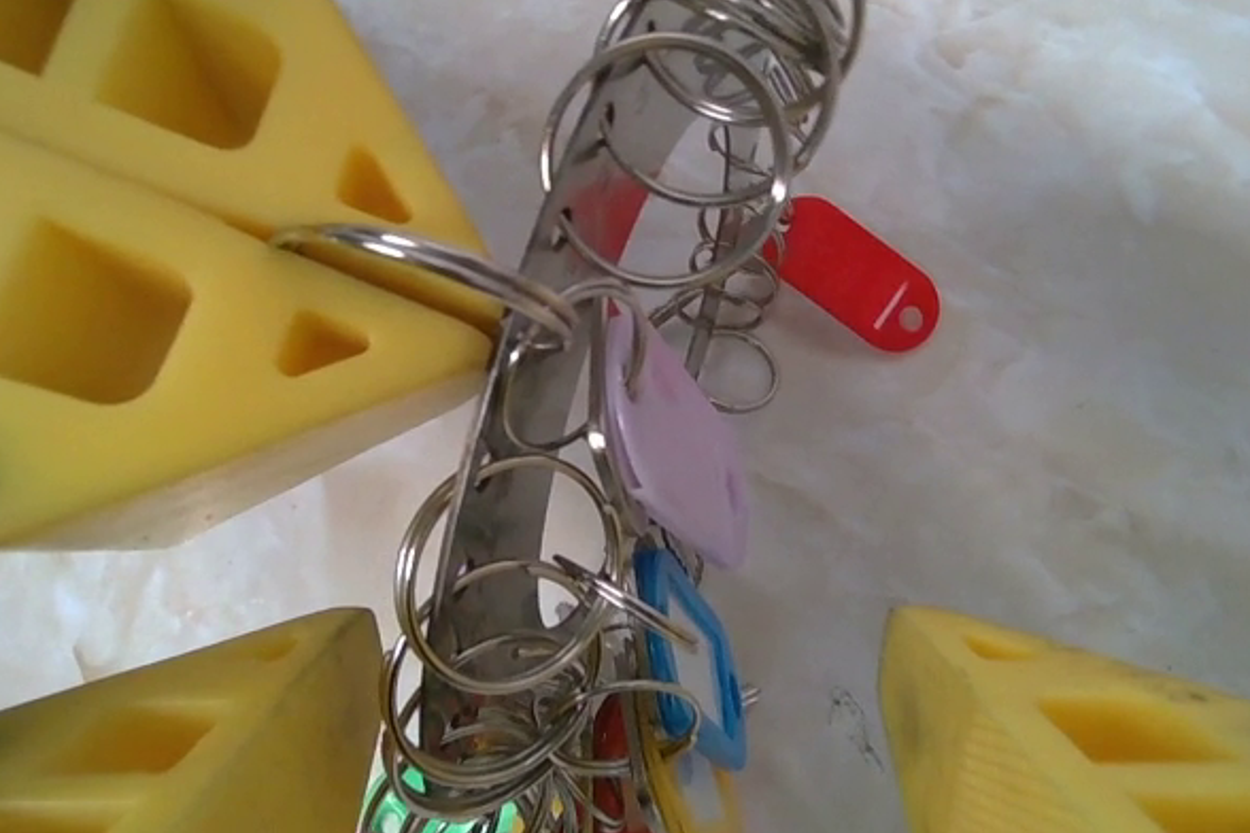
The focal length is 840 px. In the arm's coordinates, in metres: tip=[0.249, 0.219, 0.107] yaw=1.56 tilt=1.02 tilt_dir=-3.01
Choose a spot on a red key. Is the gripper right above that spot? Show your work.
Red key: pixel (836, 262)
Going straight down, the gripper lands at: (647, 661)
Offset right in the picture ≈ 0.033 m
Offset up in the picture ≈ 0.094 m
Picture right, in the arm's axes = (cos(yaw), sin(yaw)) = (cos(1.56), sin(1.56)) = (0.011, 1.000)
Picture up, in the arm's axes = (-sin(yaw), cos(yaw)) = (-1.000, 0.011)
Move = offset right × picture right + offset up × picture up = 0.033 × (0.011, 1.000) + 0.094 × (-1.000, 0.011) = (-0.094, 0.034) m
Target = tip + move = (0.249, 0.219) + (-0.094, 0.034) = (0.155, 0.253) m
Length of the move = √((-0.094)² + 0.034²) = 0.100 m
Lined up (within 0.02 m)? 0.100 ≥ 0.02, so no
